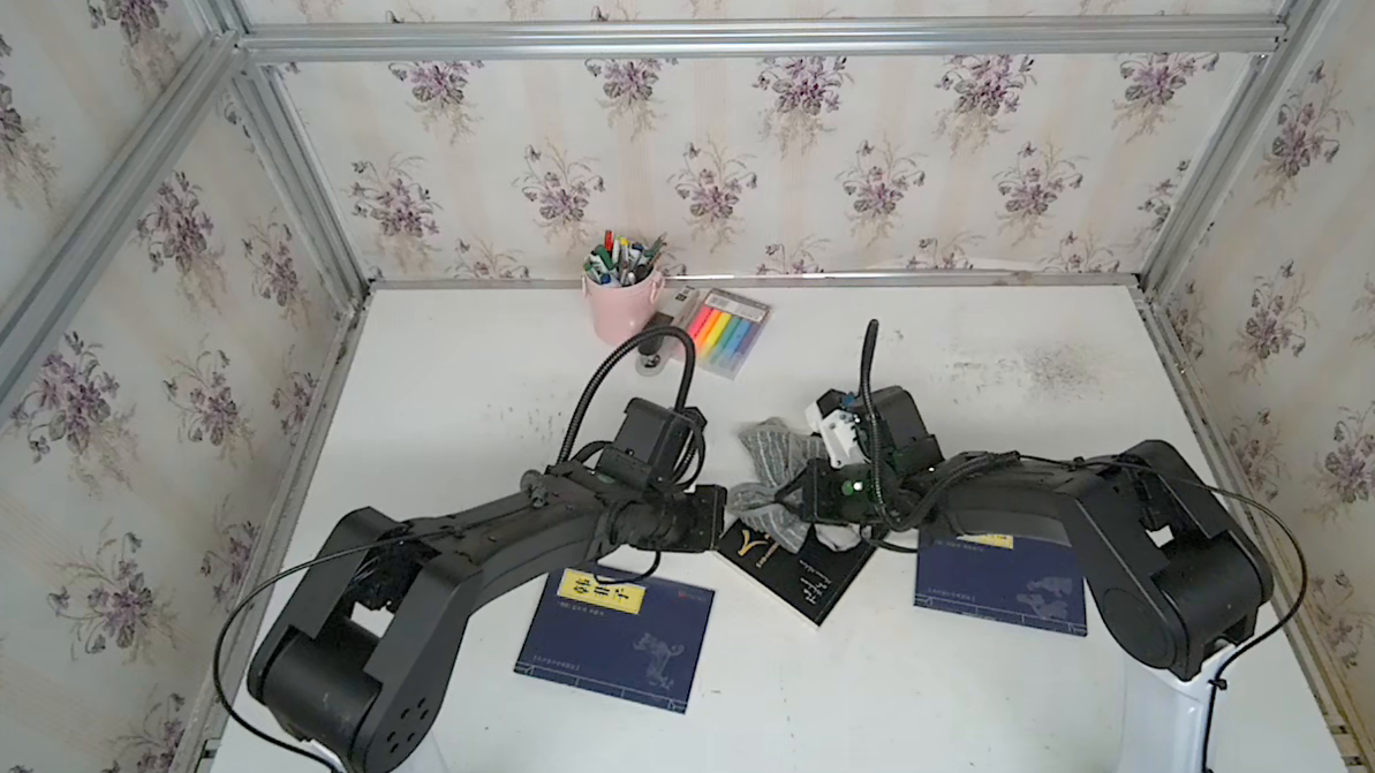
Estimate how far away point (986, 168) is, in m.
1.16
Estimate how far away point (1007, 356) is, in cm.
115.9
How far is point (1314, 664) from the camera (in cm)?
91.4
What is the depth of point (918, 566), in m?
0.95
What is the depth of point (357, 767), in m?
0.46
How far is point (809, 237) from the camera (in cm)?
124.4
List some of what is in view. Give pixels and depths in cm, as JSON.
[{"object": "pens in cup", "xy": [619, 262], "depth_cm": 112.7}]
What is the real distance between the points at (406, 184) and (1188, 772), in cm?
109.0
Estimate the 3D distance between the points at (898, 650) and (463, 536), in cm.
54.2
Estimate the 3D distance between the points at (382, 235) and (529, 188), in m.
0.23
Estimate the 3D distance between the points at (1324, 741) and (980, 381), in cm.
52.3
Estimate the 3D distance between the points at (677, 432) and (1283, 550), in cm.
78.0
